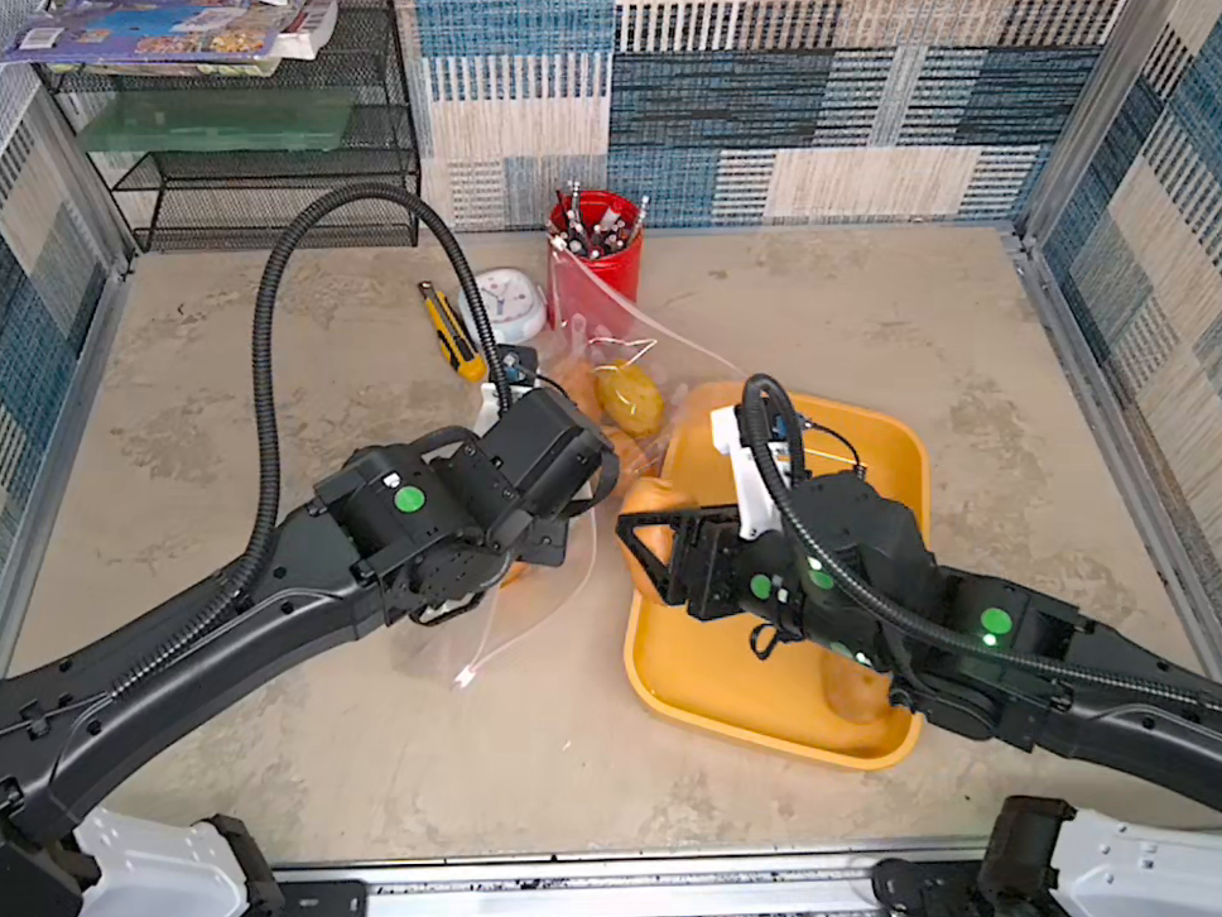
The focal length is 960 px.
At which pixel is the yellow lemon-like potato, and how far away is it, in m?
(631, 401), 0.959 m
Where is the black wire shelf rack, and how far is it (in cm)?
(239, 107), 105.8 cm
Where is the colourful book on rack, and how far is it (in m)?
(216, 28), 0.832 m
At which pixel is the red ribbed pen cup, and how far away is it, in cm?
(595, 236), 101.3 cm
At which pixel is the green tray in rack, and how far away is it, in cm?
(226, 120), 98.3 cm
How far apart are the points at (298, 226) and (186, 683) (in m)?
0.24
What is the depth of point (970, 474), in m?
1.01
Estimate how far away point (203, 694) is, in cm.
43.8
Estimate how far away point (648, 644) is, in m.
0.89
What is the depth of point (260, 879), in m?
0.66
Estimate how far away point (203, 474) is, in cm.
101.5
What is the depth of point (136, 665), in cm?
43.7
